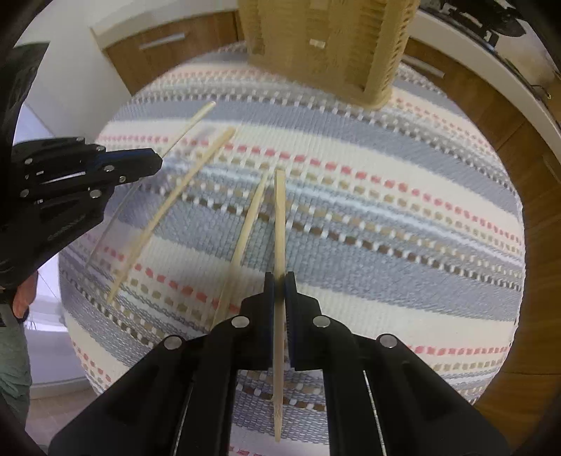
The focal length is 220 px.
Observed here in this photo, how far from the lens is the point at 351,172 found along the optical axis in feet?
0.545

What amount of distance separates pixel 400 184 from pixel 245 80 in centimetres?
20.8

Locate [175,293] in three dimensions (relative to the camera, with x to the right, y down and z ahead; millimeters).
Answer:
(-79, 49, 144)

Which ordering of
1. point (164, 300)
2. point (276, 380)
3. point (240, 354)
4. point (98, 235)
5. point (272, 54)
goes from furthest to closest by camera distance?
1. point (272, 54)
2. point (98, 235)
3. point (164, 300)
4. point (276, 380)
5. point (240, 354)

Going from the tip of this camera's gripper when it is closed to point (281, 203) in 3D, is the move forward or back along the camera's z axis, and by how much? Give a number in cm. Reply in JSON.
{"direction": "forward", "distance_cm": 2.9}

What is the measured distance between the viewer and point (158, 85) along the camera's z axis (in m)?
0.232

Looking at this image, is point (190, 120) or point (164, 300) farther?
point (190, 120)

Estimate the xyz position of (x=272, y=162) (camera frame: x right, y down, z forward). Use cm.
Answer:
(-0.7, -5.4, 17.2)

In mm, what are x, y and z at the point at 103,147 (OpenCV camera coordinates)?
(-132, -60, 113)

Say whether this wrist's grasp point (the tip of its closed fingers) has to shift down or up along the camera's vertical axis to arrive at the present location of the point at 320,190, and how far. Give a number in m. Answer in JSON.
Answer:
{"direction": "up", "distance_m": 0.066}

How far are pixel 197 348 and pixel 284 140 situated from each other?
0.169 meters

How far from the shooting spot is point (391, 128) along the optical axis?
0.180 meters

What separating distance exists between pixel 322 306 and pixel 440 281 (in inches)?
4.00

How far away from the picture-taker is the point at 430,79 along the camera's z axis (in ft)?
0.769

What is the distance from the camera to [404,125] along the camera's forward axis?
0.181 meters

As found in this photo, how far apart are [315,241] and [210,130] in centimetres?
14.5

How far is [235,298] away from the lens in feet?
0.464

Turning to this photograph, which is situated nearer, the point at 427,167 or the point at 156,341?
the point at 156,341

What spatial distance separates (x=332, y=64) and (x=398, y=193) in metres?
0.139

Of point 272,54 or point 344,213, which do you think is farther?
point 272,54

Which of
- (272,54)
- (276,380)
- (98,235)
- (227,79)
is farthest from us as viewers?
(227,79)

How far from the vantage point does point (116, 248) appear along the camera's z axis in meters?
0.158

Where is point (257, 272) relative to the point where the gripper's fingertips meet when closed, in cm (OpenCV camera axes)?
(-1.7, -0.6, 1.7)

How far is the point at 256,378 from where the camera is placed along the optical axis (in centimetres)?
12.3

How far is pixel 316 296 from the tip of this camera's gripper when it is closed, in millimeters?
27

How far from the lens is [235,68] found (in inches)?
8.84
